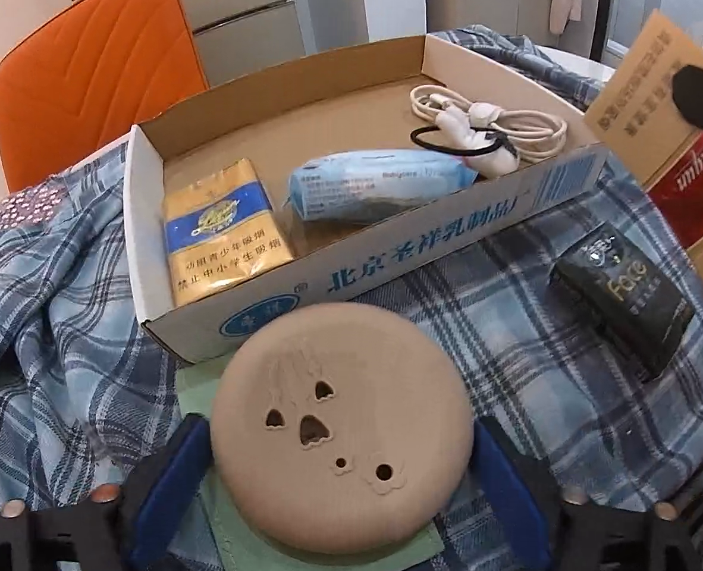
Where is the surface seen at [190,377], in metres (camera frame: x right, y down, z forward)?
(-0.059, 0.033, 0.121)

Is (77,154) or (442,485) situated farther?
(77,154)

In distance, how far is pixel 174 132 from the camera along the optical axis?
22.3 centimetres

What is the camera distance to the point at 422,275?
15.6 cm

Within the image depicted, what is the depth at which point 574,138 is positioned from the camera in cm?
17.5

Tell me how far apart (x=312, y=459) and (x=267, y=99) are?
0.244m

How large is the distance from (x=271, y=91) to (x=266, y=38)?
78.9cm

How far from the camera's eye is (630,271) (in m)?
0.122

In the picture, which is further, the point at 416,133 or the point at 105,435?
the point at 416,133

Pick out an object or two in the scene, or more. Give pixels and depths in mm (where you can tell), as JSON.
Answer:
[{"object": "box", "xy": [148, 220], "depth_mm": 159}, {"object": "black hair tie", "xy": [452, 140]}, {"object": "gold cigarette pack", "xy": [220, 232], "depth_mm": 155}, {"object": "dark packet", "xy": [624, 303], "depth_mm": 114}, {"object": "coiled white cable", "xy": [493, 125]}, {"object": "round tan disc", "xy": [342, 428], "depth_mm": 97}]

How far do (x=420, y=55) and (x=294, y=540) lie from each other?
1.085 feet

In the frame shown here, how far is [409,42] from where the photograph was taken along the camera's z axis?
0.251 meters

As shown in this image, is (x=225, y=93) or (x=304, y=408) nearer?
(x=304, y=408)

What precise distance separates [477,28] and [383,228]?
0.384 meters

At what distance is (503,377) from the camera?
0.125 metres

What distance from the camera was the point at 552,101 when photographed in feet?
0.585

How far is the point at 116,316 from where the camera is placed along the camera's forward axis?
16.4 centimetres

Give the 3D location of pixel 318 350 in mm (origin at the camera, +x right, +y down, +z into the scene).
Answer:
(-10, 20, 111)
